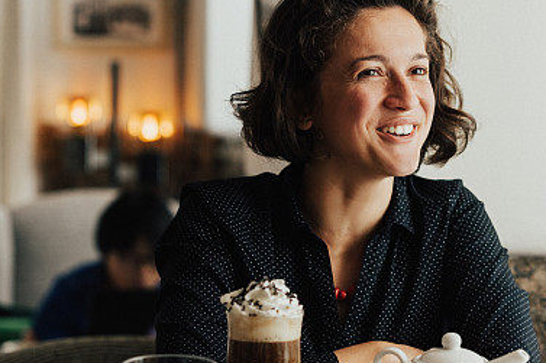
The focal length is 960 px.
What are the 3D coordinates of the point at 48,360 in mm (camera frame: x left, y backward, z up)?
(335, -1456, -270)

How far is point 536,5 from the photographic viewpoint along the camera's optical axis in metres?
2.01

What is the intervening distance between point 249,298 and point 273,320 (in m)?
0.04

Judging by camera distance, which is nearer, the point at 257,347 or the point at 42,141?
the point at 257,347

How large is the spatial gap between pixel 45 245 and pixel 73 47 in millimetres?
1422

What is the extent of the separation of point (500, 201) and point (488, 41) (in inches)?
13.4

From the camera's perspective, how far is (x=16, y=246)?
3.89 meters

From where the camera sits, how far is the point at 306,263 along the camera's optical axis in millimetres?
1559

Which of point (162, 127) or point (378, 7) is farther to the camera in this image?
point (162, 127)

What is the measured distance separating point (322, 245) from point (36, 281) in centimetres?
253

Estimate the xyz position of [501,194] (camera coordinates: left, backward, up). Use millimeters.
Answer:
(-491, -2030, -27)

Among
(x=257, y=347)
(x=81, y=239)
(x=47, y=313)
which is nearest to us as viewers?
(x=257, y=347)

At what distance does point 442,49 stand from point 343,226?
407 mm

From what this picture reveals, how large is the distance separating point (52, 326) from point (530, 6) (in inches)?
67.9

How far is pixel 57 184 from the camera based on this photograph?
4920 mm

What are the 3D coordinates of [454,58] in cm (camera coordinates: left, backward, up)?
(-38, -201, 26)

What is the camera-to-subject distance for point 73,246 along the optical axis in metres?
3.93

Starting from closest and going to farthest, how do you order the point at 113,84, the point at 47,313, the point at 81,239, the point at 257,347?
the point at 257,347, the point at 47,313, the point at 81,239, the point at 113,84

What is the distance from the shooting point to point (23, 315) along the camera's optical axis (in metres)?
3.73

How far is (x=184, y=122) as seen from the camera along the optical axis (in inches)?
196

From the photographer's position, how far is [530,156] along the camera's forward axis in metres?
2.02

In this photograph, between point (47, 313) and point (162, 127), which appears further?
point (162, 127)

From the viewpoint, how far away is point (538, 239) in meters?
2.03
